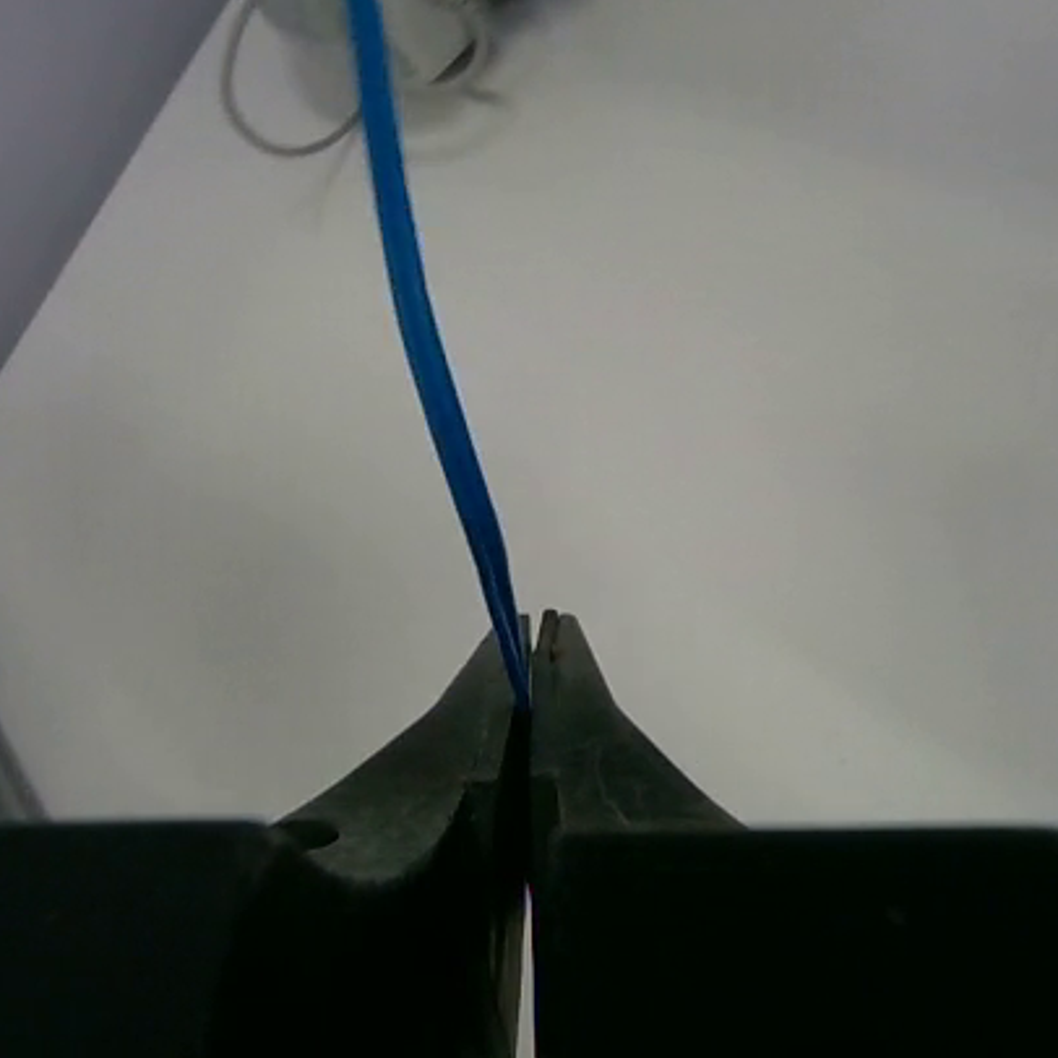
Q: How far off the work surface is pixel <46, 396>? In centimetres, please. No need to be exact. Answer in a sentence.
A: Its height is 0 centimetres.
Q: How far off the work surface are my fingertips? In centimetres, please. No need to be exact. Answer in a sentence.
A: The tips are 15 centimetres up.
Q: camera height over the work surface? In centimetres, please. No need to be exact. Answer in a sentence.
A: The camera is at 27 centimetres.
